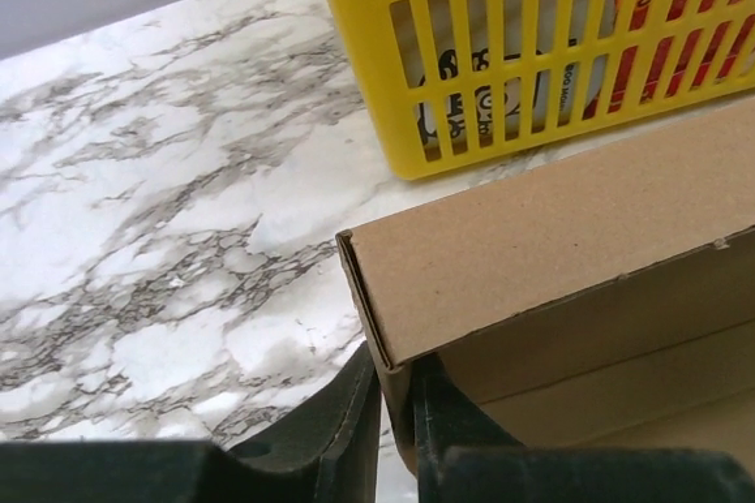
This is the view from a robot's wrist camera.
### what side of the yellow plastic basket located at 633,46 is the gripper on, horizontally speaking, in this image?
Left.

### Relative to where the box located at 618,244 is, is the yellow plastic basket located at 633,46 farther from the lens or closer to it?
Farther.

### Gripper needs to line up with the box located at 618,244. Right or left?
Right.

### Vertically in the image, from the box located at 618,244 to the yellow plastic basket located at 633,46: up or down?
Up.

